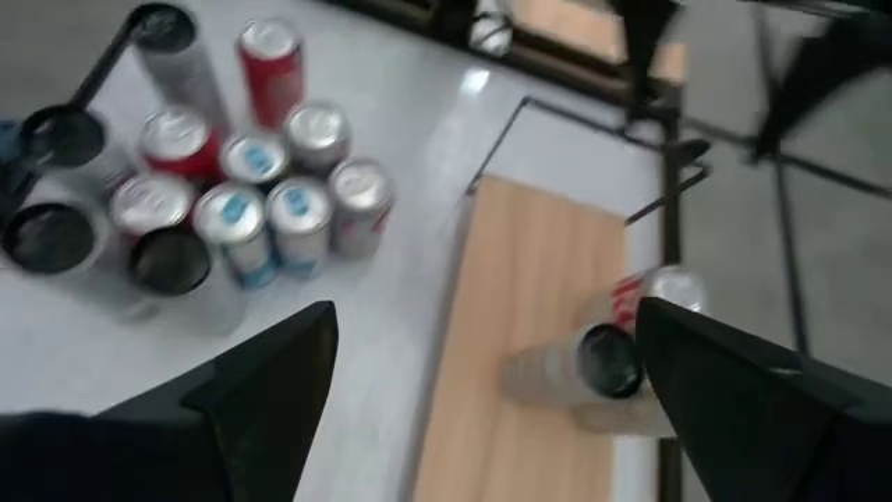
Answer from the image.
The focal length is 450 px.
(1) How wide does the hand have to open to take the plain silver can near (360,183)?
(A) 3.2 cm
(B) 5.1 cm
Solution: B
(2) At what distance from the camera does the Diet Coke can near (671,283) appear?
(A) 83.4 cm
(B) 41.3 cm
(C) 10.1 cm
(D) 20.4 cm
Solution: B
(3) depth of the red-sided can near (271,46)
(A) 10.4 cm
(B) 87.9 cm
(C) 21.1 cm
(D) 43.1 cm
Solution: D
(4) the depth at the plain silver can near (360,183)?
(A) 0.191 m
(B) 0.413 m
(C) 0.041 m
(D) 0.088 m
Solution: B
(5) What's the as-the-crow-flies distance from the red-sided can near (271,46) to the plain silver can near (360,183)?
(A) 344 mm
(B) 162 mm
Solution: B
